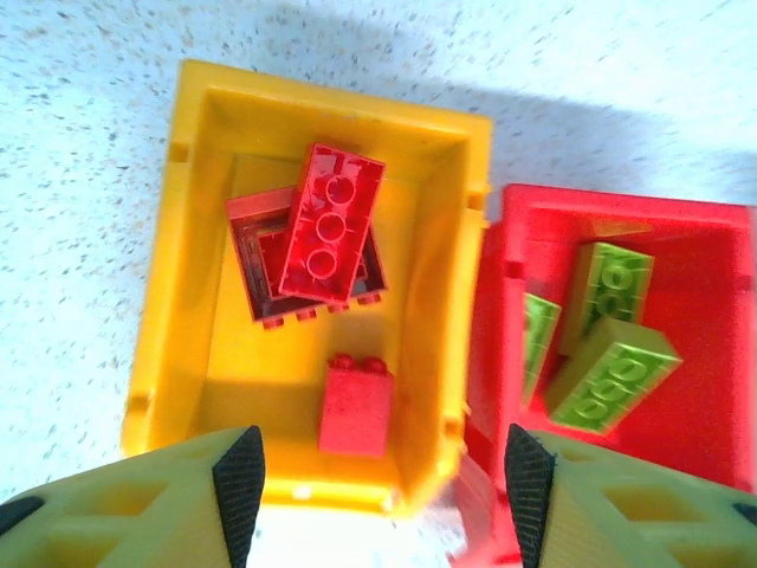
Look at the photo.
<question>If this photo were printed on thin paper and viewed from the back against a light, which side would the red bin at (710, 226) be on, left or right?
A) right
B) left</question>
<answer>B</answer>
<question>In a horizontally flipped print of this photo, which half, left or right, should you tell a friend to check for the part of the yellow bin at (195, 297)?
A) right
B) left</question>
<answer>A</answer>
<question>Which image half, right or left, should the arm drop a lid in so it shares a side with the part of the red bin at (710, 226)?
A) left
B) right</question>
<answer>B</answer>
